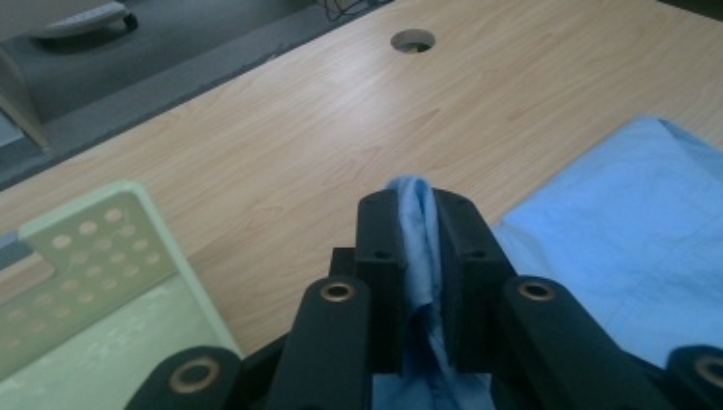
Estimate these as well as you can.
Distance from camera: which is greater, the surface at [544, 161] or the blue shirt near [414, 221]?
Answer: surface at [544, 161]
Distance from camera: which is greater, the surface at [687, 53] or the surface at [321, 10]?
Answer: surface at [321, 10]
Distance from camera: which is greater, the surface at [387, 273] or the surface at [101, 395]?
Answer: surface at [101, 395]
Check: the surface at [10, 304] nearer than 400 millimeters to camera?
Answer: Yep.
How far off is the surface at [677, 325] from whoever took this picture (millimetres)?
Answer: 224
